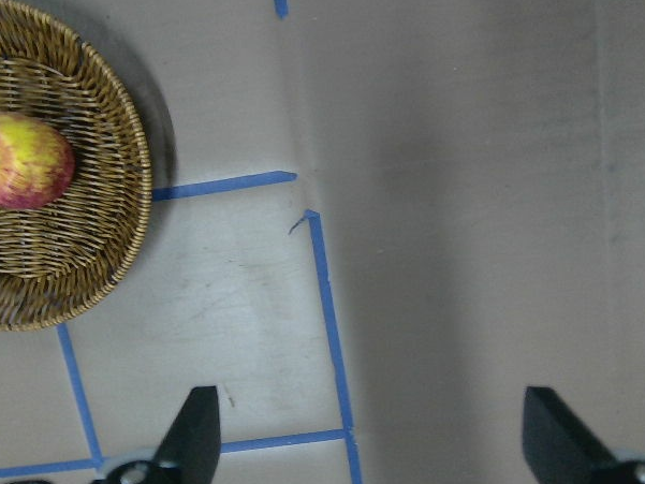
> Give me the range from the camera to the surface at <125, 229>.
0.40 metres
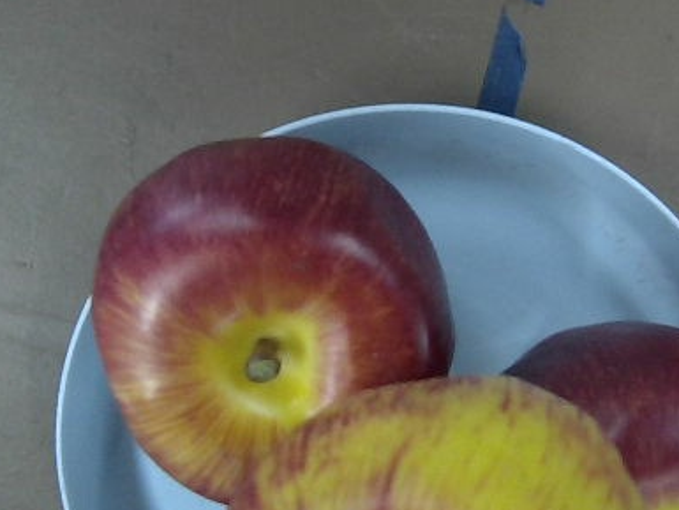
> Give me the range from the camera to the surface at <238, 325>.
0.15 metres
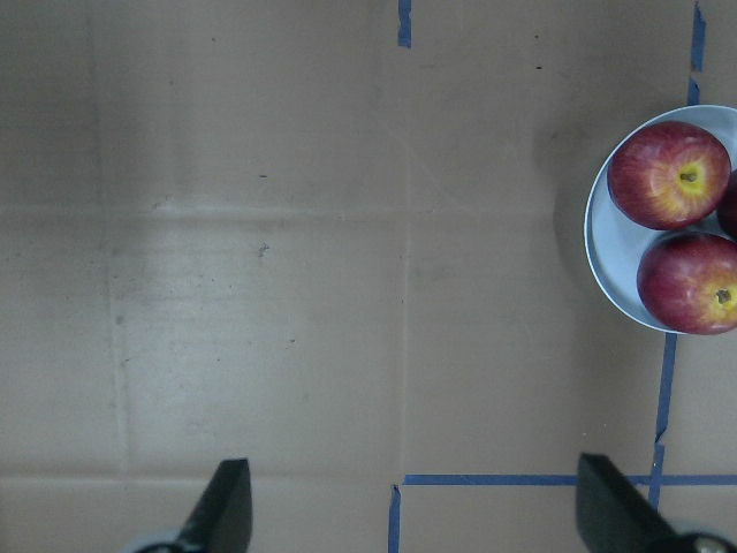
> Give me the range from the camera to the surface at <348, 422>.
0.47 metres
